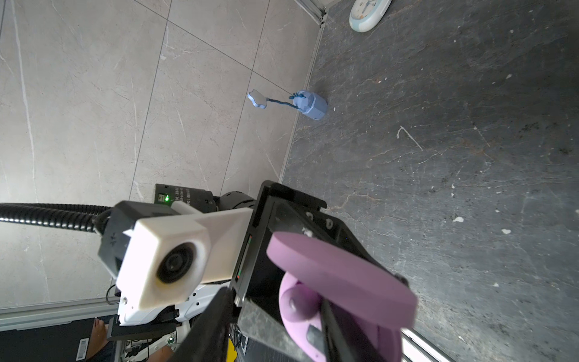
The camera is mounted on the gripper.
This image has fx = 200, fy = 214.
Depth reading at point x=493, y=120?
About 0.314 meters.
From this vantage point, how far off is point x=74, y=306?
About 0.529 meters.
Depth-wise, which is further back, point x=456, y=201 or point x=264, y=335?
Point x=456, y=201.
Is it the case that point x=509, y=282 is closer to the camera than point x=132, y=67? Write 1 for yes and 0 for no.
1
